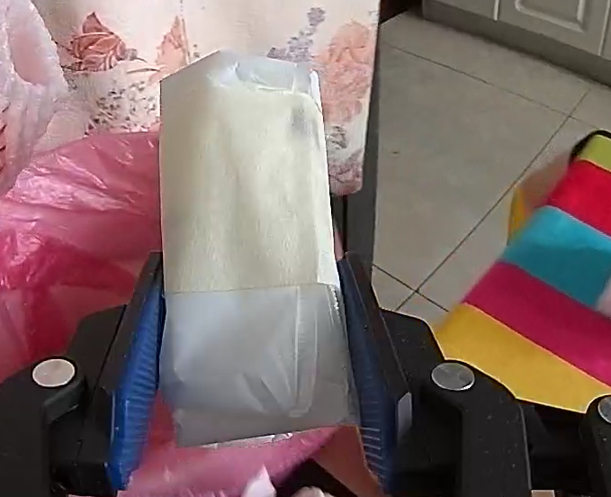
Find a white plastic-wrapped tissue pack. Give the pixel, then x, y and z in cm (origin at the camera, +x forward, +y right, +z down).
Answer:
(245, 198), at (11.2, -1.2, -1.0)

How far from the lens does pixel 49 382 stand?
0.075 meters

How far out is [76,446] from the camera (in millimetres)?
68

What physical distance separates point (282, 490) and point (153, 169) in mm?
211

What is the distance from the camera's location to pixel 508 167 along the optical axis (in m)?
1.340

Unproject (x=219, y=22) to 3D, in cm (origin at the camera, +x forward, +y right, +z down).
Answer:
(42.6, -7.0, -18.4)

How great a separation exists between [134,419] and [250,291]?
0.037 meters

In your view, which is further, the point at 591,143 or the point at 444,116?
the point at 444,116

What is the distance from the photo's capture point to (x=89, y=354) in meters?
0.086

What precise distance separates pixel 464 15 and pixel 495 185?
81.4 centimetres

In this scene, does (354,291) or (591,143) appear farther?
(591,143)

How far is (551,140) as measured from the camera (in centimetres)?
139.5

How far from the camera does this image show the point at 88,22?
0.315 metres

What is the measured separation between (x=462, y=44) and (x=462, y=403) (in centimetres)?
190.2

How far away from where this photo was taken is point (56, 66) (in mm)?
152

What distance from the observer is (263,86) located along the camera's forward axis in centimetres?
12.0

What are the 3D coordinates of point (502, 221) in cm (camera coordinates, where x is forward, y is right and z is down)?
(121.9, 45.1, -4.9)

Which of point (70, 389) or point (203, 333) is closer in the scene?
point (70, 389)
